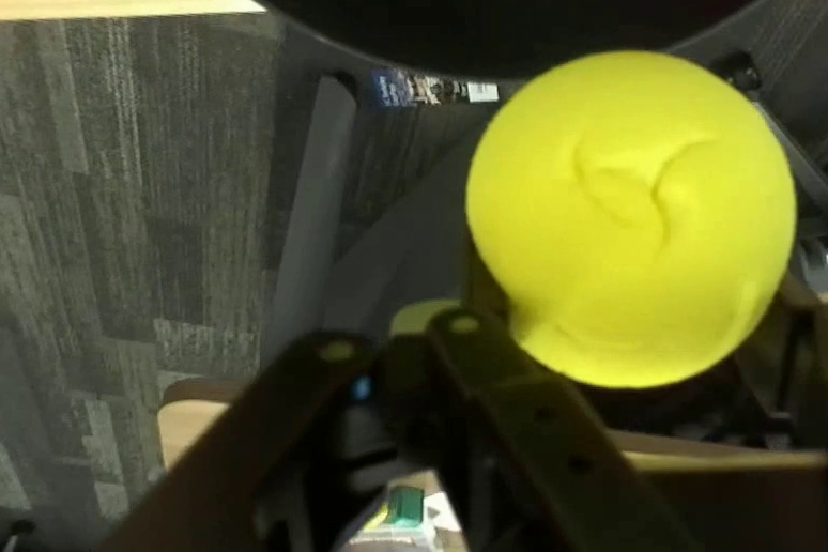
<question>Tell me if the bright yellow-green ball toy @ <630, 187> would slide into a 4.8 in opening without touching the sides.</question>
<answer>yes</answer>
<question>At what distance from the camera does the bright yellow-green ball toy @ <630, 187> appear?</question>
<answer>About 14.2 cm from the camera.</answer>
